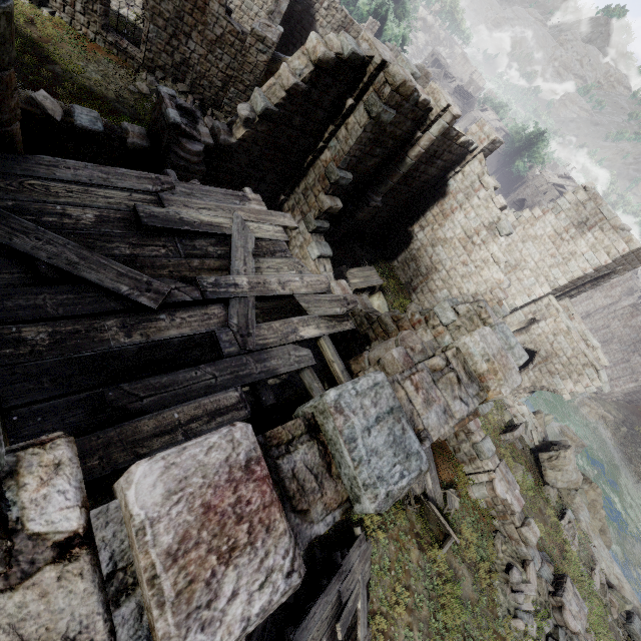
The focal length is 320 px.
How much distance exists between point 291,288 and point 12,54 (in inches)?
154

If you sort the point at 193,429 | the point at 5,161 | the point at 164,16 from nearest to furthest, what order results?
the point at 193,429, the point at 5,161, the point at 164,16

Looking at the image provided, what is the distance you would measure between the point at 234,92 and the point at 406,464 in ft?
67.6

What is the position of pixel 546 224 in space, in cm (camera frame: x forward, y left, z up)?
(1903, -1341, 568)

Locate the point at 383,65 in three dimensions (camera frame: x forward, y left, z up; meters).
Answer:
(9.80, -1.91, 7.79)

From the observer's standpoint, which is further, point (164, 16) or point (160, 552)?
point (164, 16)

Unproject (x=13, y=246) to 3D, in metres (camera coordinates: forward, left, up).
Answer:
(3.17, 3.04, 0.73)

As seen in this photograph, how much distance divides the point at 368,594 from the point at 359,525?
1683 mm

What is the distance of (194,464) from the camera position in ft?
4.63

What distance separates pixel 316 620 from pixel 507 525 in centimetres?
1013

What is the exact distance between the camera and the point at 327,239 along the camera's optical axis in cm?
1805

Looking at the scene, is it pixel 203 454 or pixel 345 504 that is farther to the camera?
pixel 345 504

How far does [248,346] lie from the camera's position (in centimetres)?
415

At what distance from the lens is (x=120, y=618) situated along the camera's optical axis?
120cm

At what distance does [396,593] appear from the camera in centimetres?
948

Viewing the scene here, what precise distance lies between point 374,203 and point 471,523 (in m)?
14.5

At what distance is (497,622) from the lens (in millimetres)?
10852

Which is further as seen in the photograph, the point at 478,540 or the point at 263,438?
the point at 478,540

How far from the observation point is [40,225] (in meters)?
3.54

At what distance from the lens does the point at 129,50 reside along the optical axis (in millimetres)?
16062

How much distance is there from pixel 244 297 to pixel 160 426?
6.67ft

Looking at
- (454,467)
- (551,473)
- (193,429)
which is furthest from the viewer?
(551,473)

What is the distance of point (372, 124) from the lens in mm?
10656
